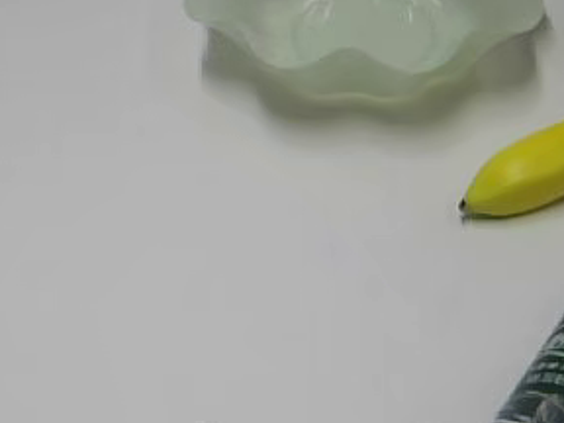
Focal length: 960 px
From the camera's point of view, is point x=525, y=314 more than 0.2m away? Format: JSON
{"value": true}
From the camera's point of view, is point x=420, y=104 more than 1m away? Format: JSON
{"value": false}
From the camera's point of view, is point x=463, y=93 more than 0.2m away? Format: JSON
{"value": true}
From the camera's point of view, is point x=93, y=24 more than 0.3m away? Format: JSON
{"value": true}
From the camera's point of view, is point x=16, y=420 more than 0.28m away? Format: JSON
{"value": true}
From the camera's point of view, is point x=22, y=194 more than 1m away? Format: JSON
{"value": false}
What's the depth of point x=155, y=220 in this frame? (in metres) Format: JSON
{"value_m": 0.503}
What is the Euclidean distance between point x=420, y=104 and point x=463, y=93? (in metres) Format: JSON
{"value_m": 0.028}
